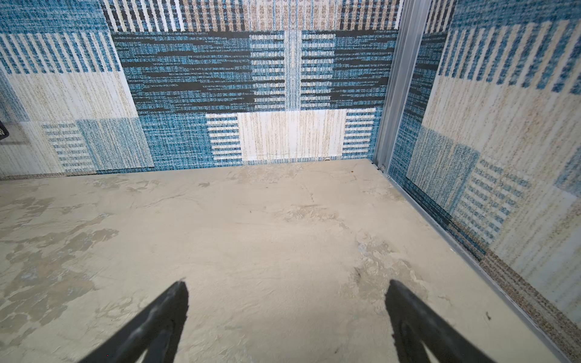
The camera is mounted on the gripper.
Next, the distance between the point at (503, 196) and the point at (183, 110). In inches, please. A rough figure will do. 22 inches
Work out how far the point at (385, 114) is from the point at (144, 86). In inches, please. A rough figure will do. 21 inches
How much distance separates the camera from the point at (144, 86)? In inches, please. A rough figure will do. 17 inches
Which sits closer to the camera, the point at (503, 196) or the point at (161, 11), in this frame? the point at (503, 196)
Tell me the distance from the viewpoint to the point at (183, 110). In inches, please. A rough figure will do. 18 inches
Determine whether the point at (385, 114) is positioned at a distance of less than 9 inches from the camera. (Y/N) N
Let me know the depth of the point at (333, 236). In inches, please. A rough figure will do. 12 inches
